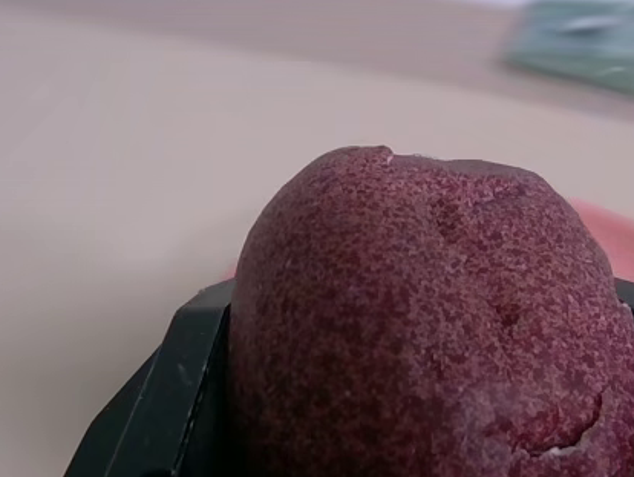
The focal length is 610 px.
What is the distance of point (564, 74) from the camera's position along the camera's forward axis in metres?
0.371

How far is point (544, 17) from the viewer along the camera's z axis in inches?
17.33

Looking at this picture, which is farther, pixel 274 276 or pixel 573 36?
pixel 573 36

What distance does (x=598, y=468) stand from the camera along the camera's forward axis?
59mm

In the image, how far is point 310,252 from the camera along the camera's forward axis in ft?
0.218

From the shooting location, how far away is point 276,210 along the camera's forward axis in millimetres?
75

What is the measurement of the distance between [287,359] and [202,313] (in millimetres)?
19

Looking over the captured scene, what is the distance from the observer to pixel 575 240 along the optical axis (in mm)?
71

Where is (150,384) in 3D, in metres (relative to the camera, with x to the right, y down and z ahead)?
(-0.018, 0.016, 0.068)

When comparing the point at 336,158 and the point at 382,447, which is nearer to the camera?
the point at 382,447

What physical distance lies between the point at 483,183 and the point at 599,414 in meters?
0.030

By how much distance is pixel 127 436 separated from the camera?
0.062 m

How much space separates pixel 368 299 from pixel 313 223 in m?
0.013

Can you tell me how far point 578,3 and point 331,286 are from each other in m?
0.482

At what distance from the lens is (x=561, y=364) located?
6.0cm

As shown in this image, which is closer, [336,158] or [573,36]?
[336,158]

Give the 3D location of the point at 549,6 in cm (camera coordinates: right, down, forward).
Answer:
(18.0, -18.1, 45.8)

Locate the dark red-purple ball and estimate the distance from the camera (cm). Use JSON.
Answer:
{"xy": [437, 373], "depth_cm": 5.7}
